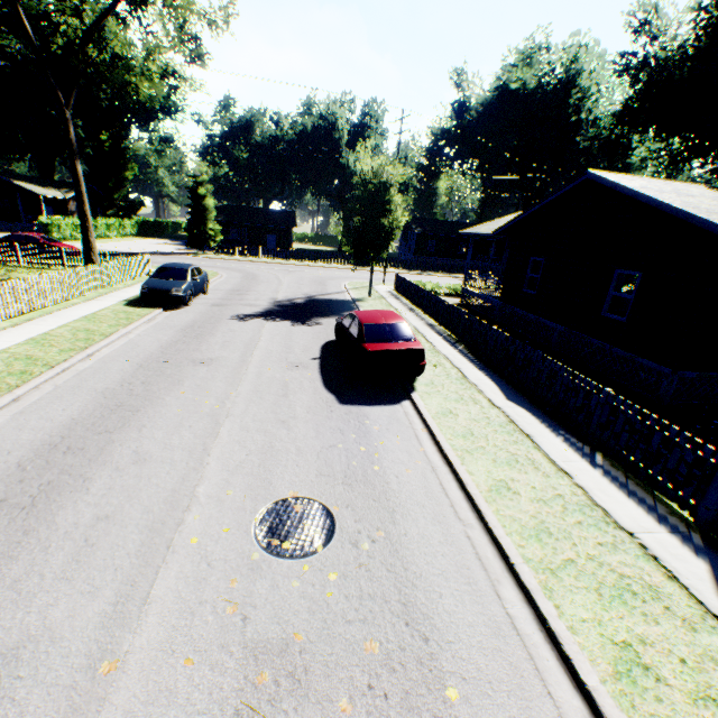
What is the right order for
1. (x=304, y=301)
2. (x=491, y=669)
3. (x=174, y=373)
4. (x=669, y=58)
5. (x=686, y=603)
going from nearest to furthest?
(x=491, y=669) → (x=686, y=603) → (x=174, y=373) → (x=304, y=301) → (x=669, y=58)

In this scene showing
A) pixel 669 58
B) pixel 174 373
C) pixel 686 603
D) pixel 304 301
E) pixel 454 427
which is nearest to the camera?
pixel 686 603

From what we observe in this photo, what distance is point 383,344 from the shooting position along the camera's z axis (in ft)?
31.3

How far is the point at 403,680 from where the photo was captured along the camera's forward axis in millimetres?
3443

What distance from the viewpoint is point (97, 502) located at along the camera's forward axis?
516 cm

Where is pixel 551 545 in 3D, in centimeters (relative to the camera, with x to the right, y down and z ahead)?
(269, 262, 503)

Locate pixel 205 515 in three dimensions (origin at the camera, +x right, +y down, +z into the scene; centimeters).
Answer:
(-218, 223, 511)

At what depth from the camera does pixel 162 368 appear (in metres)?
9.75

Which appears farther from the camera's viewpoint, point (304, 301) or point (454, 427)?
point (304, 301)

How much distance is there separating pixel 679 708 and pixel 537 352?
7659 mm

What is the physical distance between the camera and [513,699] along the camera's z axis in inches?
133

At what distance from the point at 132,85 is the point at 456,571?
2662cm

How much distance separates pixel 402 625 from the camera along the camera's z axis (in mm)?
3928

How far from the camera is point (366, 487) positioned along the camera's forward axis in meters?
5.98

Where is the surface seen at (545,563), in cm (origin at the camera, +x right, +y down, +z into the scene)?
(246, 270, 473)

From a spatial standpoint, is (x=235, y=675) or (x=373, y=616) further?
(x=373, y=616)

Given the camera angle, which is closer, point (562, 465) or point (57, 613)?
point (57, 613)

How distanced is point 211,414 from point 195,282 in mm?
11706

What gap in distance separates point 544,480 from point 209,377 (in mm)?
8062

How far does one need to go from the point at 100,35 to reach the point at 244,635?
27067 millimetres

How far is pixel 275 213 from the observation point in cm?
5259

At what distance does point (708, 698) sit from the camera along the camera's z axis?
3439 millimetres

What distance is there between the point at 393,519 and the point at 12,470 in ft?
19.6
